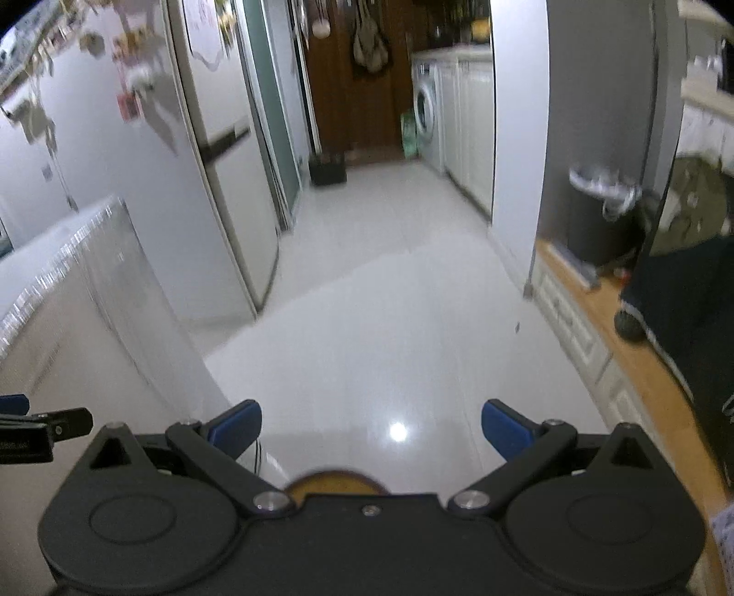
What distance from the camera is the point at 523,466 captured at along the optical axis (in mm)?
68

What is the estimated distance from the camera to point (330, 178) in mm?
2320

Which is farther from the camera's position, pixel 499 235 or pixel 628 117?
pixel 499 235

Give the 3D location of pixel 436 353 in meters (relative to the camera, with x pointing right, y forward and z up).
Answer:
(0.199, 1.114, -0.113)

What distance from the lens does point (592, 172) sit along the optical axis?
0.850 m

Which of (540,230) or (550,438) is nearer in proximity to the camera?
(550,438)

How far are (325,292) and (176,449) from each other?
4.477ft

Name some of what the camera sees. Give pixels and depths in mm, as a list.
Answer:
- fridge (220,184): 996 mm
- wooden counter (597,321): 806 mm

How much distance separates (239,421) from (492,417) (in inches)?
3.68

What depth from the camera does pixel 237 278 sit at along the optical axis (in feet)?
3.894

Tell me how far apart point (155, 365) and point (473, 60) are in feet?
5.540

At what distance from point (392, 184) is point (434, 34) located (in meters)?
1.314

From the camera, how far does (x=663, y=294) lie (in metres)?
0.615

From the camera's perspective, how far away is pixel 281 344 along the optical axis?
1220mm

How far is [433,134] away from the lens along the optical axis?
2162mm

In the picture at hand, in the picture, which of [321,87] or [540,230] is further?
[321,87]

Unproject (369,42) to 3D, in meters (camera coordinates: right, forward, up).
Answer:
(-0.049, 2.174, 2.322)

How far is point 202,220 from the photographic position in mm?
1014
